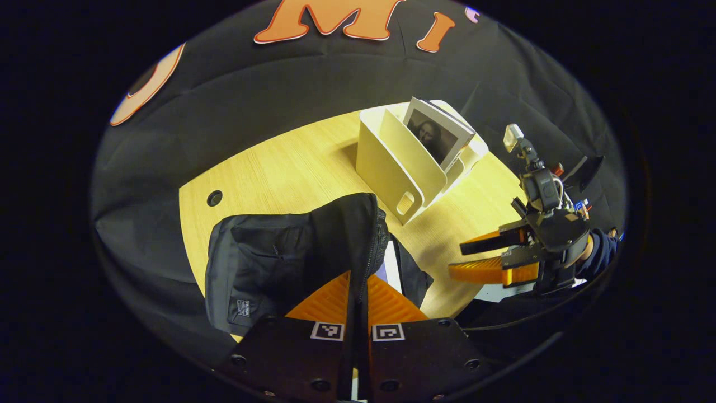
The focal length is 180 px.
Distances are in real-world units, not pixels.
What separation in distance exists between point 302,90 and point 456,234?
662 mm

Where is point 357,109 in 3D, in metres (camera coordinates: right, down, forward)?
(0.003, -0.446, 0.638)

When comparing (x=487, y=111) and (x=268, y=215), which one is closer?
(x=268, y=215)

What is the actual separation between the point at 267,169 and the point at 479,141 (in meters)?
0.650

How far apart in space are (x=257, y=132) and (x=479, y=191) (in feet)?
2.617

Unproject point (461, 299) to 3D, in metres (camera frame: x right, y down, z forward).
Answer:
(0.277, 0.283, 0.352)

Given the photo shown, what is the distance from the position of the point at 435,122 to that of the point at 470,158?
0.510ft

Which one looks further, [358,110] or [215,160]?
[358,110]

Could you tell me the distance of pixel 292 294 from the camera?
293mm

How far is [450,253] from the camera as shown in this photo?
41.5 cm

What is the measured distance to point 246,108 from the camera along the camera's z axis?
1.193ft

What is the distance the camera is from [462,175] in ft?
1.481

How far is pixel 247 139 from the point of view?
478 mm

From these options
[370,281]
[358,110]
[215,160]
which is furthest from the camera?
[358,110]

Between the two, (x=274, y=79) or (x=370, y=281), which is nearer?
(x=370, y=281)

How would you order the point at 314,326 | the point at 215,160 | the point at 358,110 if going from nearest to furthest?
1. the point at 314,326
2. the point at 215,160
3. the point at 358,110

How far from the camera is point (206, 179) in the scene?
46.0 cm

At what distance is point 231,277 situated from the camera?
28.2 centimetres

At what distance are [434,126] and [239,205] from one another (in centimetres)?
56.6

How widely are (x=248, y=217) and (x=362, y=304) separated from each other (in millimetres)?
378

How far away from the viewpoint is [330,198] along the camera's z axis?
469mm

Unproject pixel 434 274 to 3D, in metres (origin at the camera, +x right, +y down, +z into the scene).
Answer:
(0.196, 0.197, 0.386)

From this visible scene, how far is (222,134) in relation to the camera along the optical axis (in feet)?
1.262
